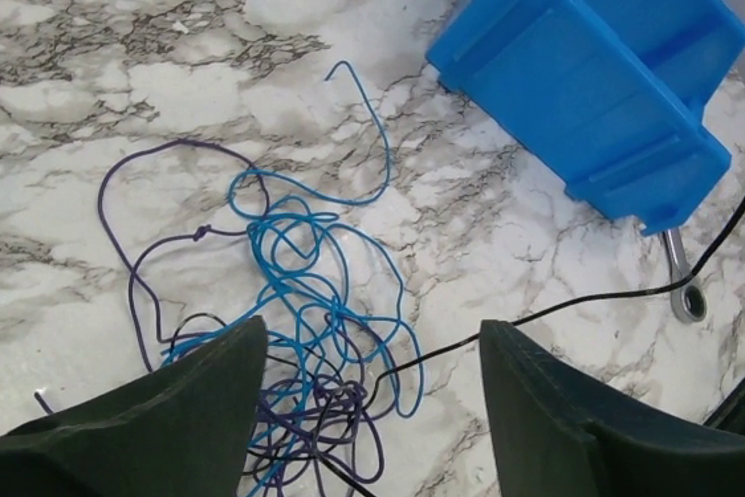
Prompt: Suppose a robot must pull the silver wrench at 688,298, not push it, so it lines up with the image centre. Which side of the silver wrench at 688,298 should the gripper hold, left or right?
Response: Left.

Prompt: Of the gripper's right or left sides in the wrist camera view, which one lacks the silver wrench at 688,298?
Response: Left.

